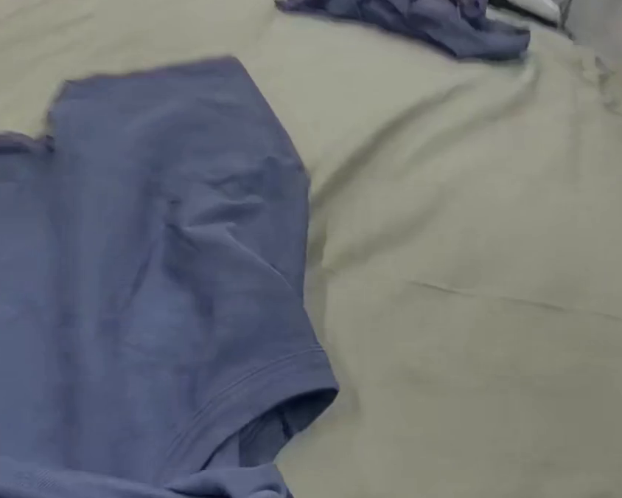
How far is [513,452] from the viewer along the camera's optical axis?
0.182 metres

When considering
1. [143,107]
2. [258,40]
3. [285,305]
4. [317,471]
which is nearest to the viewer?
[317,471]

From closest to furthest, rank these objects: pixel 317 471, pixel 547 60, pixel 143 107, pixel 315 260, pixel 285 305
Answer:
pixel 317 471 < pixel 285 305 < pixel 315 260 < pixel 143 107 < pixel 547 60

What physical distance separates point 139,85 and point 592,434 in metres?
0.432

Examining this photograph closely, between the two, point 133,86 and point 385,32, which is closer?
point 133,86

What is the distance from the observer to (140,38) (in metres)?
0.426

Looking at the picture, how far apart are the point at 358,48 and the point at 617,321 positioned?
0.378 meters

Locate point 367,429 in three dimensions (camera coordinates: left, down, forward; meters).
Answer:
(-0.028, 0.081, 0.179)

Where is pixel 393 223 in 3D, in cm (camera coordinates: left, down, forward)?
(-5.3, -1.7, 26.9)

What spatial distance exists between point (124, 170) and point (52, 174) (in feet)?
0.190

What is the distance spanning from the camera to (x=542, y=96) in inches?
18.78

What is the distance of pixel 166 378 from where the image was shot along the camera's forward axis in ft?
0.551

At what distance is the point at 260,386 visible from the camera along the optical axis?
0.150m

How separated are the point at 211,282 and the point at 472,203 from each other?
0.662 feet

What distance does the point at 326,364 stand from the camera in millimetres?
167

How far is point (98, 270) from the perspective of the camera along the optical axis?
20.4cm

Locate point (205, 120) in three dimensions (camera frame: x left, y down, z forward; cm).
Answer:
(7.8, -10.1, 31.2)

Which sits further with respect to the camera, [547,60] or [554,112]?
[547,60]

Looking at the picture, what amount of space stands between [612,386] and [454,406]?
0.413ft

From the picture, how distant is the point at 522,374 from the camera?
0.697ft

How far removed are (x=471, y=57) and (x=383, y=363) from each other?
46.4 centimetres

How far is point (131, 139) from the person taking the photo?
27.8 cm

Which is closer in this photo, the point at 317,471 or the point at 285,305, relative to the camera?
the point at 317,471
